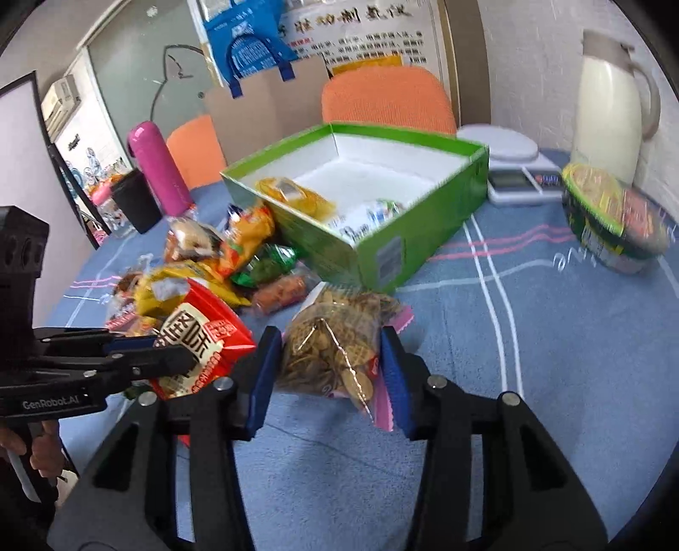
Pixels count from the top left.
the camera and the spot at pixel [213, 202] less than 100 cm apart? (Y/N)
Y
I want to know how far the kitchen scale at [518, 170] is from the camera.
about 26.1 cm
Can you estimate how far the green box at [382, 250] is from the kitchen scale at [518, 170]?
about 26.4 cm
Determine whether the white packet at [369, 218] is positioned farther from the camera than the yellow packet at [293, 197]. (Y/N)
N
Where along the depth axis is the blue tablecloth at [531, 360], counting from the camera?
about 12.8 cm
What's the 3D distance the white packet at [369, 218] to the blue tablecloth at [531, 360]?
about 17.6 cm
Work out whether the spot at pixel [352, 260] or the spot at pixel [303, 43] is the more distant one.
the spot at pixel [303, 43]
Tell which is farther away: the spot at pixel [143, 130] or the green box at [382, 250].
the spot at pixel [143, 130]
